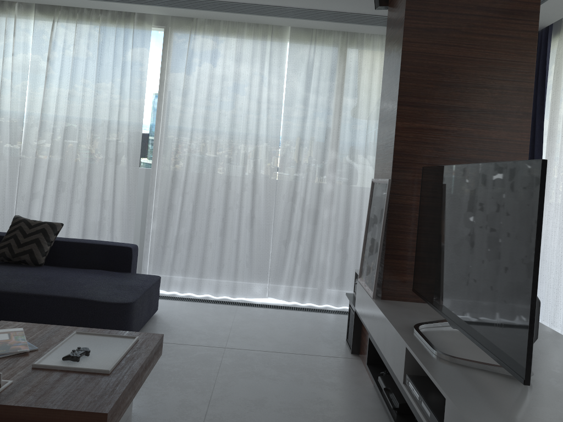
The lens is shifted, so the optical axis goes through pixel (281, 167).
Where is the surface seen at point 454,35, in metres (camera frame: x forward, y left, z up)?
(2.85, -1.01, 0.77)

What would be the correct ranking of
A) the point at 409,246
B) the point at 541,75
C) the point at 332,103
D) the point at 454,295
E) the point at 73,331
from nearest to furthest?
1. the point at 454,295
2. the point at 73,331
3. the point at 409,246
4. the point at 541,75
5. the point at 332,103

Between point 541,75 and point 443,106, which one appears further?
point 541,75

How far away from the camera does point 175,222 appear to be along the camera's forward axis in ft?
14.8

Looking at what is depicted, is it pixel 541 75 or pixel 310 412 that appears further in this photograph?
pixel 541 75

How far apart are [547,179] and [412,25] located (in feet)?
6.23

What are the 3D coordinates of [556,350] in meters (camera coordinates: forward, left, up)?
(2.15, -1.21, -0.81)

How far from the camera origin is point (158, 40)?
468 centimetres

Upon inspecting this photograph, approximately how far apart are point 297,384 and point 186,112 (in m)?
2.64

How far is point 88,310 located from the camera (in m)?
3.04

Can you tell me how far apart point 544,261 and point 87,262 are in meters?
3.63

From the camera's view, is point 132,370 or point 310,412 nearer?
point 132,370

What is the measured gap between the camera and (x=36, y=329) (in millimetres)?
2299

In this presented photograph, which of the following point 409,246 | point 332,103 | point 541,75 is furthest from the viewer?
point 332,103

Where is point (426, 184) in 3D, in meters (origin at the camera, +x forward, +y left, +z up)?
(2.64, -0.79, -0.09)

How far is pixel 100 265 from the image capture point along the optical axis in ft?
12.7

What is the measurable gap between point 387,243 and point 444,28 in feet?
4.27

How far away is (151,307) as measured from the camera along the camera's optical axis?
3582mm

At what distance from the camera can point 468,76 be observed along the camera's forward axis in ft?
9.34

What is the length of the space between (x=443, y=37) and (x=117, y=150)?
9.94ft

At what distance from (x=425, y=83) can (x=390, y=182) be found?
62cm

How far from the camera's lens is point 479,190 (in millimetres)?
1953

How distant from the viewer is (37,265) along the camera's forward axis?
3670mm
